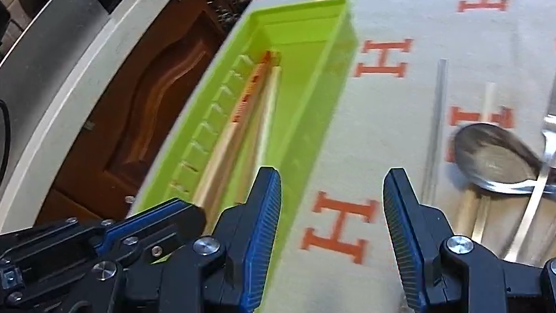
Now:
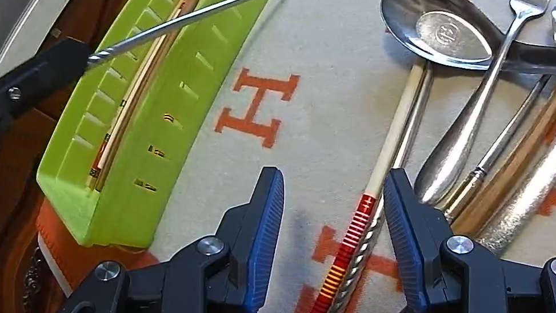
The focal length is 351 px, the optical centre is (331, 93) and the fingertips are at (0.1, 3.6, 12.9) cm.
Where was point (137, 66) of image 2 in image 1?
[198, 179]
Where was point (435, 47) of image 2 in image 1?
[490, 176]
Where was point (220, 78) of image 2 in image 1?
[297, 199]
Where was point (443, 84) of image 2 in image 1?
[497, 206]
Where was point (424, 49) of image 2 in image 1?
[482, 179]
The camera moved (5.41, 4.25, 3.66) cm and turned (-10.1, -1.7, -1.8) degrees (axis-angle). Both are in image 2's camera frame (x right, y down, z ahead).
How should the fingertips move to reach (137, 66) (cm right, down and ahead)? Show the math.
Same point in image 1: (198, 179)
Lens distortion: too large to triangulate
Depth by eye ≈ 26.5 cm
Right of the camera ≈ -16.5 cm
Down from the camera ≈ -2.3 cm
Offset = (right, down, depth) − fingertips = (-16.5, -2.3, 26.5) − (0.1, 3.6, 12.9) = (-16.6, -5.9, 13.6) cm
Between the fingers? no
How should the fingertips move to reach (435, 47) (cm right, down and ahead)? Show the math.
Same point in image 1: (490, 176)
Lens distortion: too large to triangulate
Depth by eye ≈ 16.3 cm
Right of the camera ≈ 5.0 cm
Down from the camera ≈ -2.2 cm
Offset = (right, down, depth) − fingertips = (5.0, -2.2, 16.3) − (0.1, 3.6, 12.9) = (4.9, -5.8, 3.4) cm
Between the fingers? no
